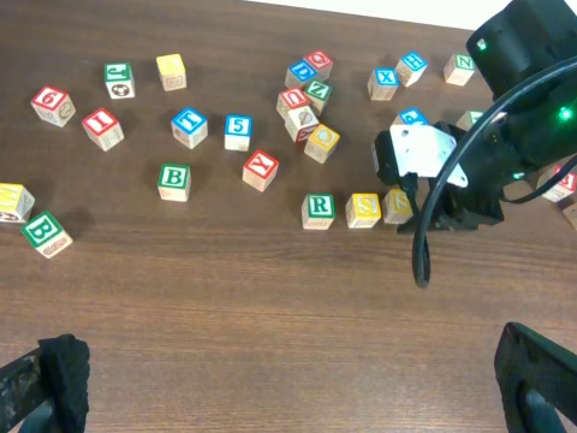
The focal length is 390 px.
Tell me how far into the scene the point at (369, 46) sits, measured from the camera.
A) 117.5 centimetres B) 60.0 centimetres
B
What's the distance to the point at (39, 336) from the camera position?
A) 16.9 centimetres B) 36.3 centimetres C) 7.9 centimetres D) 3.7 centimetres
B
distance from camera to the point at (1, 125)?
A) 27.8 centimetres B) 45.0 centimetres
B
